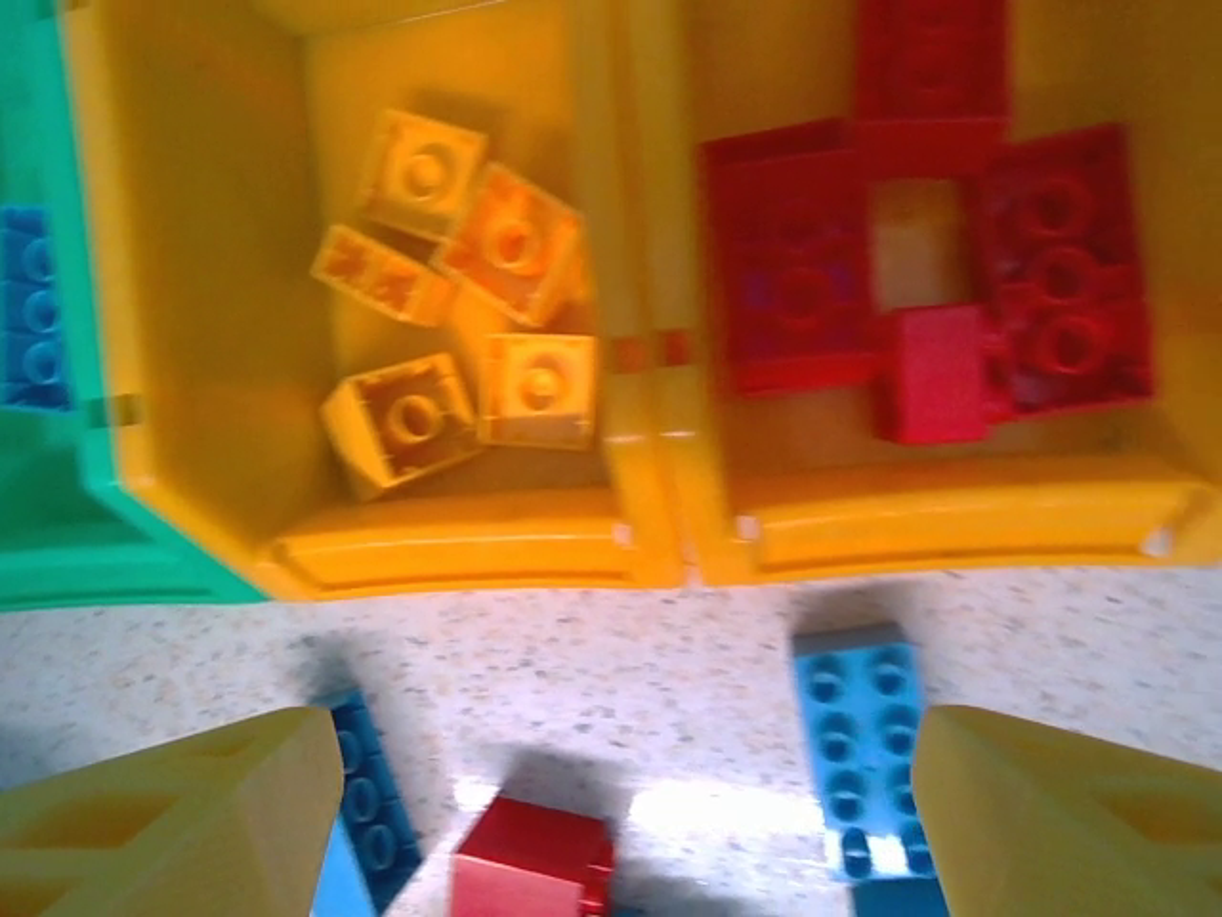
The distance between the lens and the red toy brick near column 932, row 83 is 16 centimetres.
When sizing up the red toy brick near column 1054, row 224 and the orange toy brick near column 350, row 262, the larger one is the red toy brick.
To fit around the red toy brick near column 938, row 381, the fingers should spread 3 centimetres.
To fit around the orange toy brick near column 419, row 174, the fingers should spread 3 centimetres.
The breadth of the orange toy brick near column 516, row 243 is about 4 centimetres.
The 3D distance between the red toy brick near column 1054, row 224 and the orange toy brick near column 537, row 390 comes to 14 centimetres.
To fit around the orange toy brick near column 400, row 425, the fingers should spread 4 centimetres.
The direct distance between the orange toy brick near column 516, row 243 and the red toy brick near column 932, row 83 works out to 11 centimetres.
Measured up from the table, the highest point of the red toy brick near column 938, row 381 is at 4 centimetres.
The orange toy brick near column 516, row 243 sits 20 centimetres from the camera.
